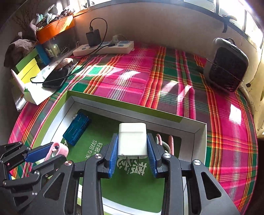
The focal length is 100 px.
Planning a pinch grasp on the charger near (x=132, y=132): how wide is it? Probably around 3.2 centimeters.
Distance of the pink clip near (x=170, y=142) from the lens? Close to 12.1 centimeters.
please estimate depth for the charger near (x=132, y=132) 11.4 centimeters or so.
